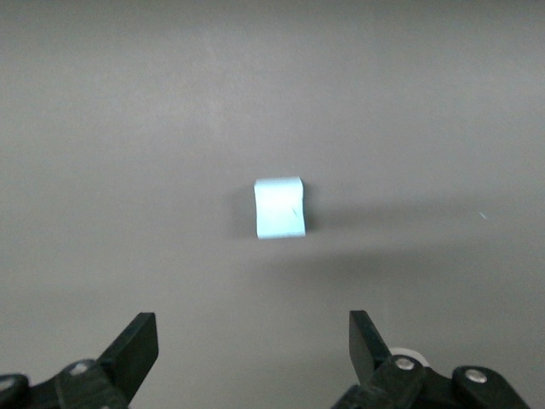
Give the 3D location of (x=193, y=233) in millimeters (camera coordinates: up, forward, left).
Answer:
(-35, 455, 112)

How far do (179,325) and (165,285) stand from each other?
6.4 cm

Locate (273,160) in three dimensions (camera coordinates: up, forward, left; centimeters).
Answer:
(6.3, 43.6, 0.2)

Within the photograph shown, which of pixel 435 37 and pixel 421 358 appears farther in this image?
pixel 421 358

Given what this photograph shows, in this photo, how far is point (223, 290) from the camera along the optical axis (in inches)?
18.42

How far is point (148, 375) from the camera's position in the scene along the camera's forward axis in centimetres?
49.4

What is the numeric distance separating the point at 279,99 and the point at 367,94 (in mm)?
112

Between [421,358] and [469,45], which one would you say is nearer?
[469,45]

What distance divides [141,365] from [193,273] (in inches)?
13.22

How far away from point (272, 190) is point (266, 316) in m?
0.196

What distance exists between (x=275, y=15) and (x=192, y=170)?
0.221m

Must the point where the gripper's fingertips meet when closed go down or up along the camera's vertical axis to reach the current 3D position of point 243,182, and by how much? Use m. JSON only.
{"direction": "up", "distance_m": 0.096}

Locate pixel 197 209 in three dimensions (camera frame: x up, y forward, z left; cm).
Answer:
(-0.1, 44.9, 10.6)

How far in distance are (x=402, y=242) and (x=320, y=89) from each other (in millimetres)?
232

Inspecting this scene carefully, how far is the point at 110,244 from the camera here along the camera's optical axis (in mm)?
460

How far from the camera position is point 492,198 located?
438mm

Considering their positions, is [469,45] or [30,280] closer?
[469,45]

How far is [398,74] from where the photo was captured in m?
0.414

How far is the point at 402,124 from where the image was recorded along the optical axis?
1.392 feet

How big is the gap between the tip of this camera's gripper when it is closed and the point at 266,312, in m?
0.320

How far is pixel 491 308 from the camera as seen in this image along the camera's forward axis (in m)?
0.465

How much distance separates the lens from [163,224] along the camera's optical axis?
45.3 centimetres

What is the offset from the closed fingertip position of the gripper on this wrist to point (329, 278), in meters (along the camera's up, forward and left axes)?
(-0.036, 0.297, -0.087)

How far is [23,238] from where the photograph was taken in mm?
460

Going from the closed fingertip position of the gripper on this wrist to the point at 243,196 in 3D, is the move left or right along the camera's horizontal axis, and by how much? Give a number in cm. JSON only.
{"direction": "left", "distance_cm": 3.2}
